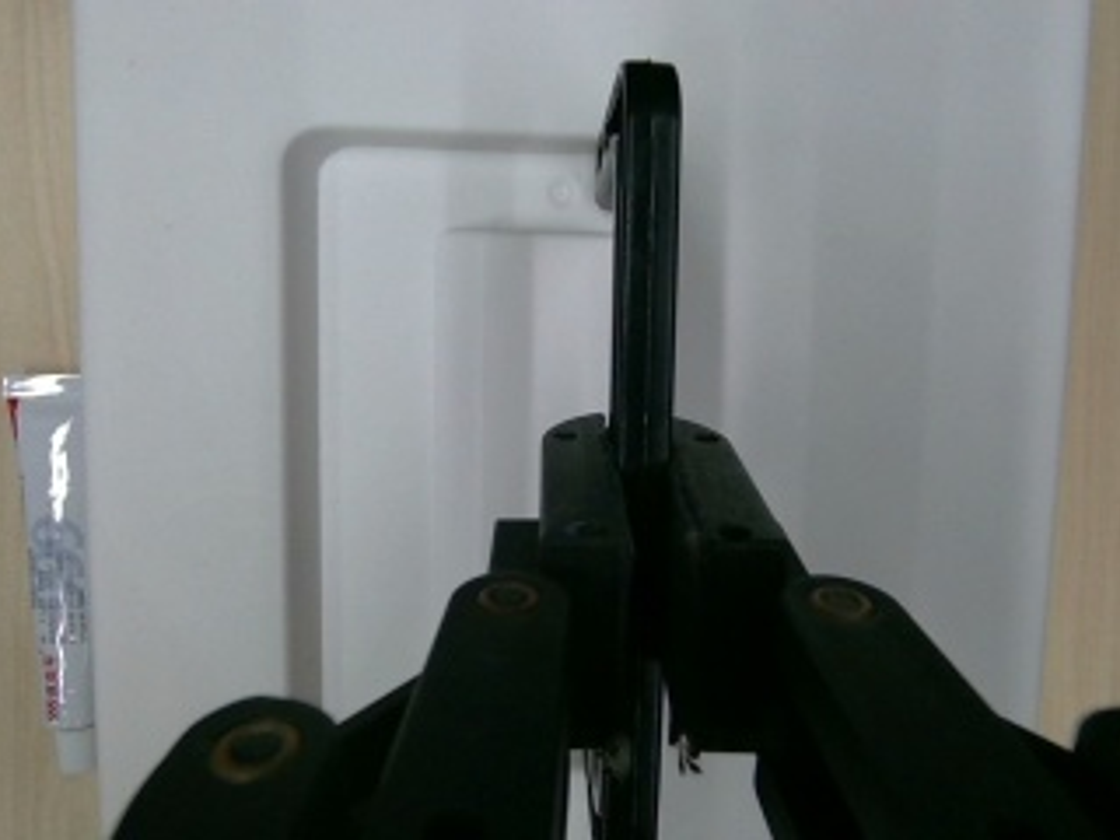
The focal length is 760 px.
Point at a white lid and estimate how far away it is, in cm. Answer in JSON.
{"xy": [901, 316], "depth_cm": 15.8}
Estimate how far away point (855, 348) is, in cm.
15.8
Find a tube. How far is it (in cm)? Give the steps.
Position in the image: (54, 565)
Edge pixels: (43, 374), (57, 752)
Apparent size = √((57 - 43)² + (752 - 374)²) = 378 px
Real size ≈ 13.3 cm
Depth = focal length · real size / apparent size = 760 · 13.3 / 378 = 26.7 cm
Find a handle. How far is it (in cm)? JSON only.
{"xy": [645, 246], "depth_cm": 8.9}
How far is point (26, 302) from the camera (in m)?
0.253
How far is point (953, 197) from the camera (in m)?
0.154
